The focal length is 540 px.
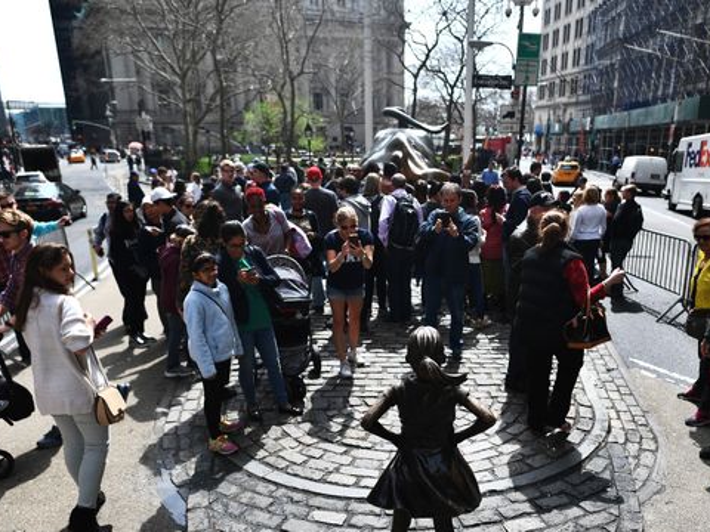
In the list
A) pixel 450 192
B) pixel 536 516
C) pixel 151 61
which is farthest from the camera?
pixel 151 61

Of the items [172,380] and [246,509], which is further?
[172,380]

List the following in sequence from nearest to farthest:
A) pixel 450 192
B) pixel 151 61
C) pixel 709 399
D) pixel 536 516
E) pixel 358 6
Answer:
1. pixel 536 516
2. pixel 709 399
3. pixel 450 192
4. pixel 151 61
5. pixel 358 6

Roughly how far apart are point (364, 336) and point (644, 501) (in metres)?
4.08

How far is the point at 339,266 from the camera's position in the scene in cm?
548

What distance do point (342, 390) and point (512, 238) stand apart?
9.29 feet

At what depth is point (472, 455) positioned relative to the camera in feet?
14.4

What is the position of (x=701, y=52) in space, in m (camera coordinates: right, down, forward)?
(23.60, -14.55, 34.53)

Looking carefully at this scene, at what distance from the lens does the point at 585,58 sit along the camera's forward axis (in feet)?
214

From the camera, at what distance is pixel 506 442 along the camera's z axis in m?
4.55

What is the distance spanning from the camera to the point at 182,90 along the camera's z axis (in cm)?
3194

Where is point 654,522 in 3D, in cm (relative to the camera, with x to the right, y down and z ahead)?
(208, 178, 356)

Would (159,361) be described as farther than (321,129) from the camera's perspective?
No

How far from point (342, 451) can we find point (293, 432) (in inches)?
21.6

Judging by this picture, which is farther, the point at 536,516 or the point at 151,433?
the point at 151,433

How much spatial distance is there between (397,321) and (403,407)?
4990 millimetres

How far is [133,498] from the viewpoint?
414cm

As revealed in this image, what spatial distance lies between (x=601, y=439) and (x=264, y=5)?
42.9 metres

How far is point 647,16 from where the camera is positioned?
43547 millimetres

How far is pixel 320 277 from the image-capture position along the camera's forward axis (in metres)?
7.84

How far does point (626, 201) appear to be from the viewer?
8.55m

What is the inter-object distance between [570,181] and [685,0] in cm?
1855

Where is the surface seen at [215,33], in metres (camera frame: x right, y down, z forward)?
(-7.30, -12.34, 29.32)
